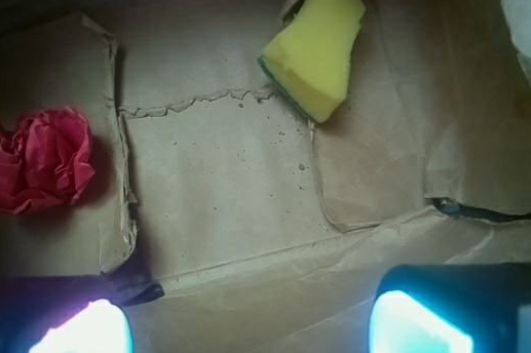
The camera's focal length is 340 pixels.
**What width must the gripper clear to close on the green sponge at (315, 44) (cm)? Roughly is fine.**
4 cm

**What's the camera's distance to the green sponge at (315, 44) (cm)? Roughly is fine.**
16 cm

